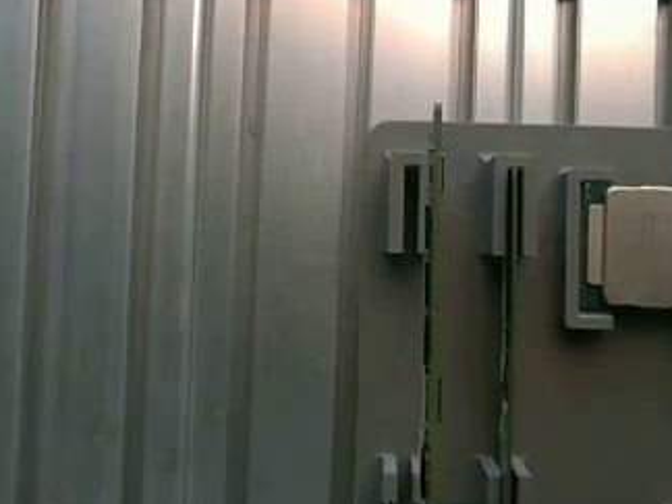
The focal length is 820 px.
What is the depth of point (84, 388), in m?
0.306
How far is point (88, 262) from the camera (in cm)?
30.8
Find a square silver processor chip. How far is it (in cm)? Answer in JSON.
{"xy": [656, 227], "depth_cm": 29.2}
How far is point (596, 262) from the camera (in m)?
0.293
